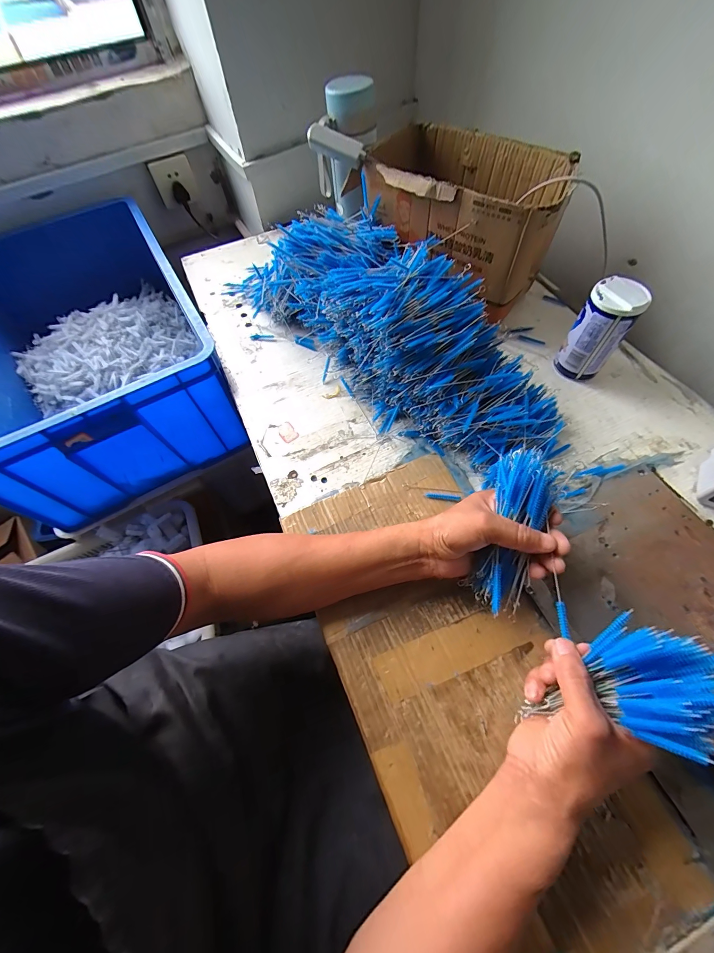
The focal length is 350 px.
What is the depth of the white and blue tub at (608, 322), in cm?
48.8
